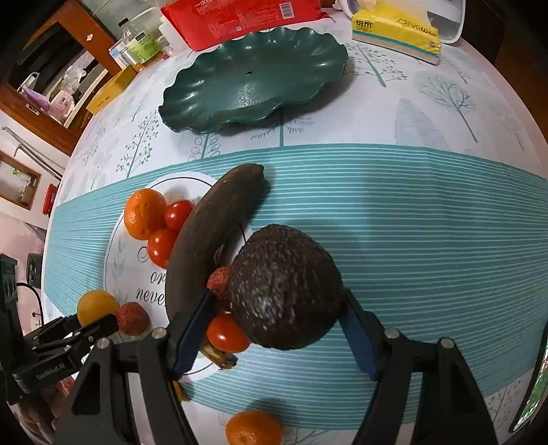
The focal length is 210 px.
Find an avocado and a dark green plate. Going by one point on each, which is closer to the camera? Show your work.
Avocado: at (284, 283), depth ≈ 8.4 cm
Dark green plate: at (253, 74), depth ≈ 20.0 cm
Comparison: 8.4 < 20.0
Closer: avocado
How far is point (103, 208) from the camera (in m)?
0.221
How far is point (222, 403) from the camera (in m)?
0.125
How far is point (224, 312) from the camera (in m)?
0.126
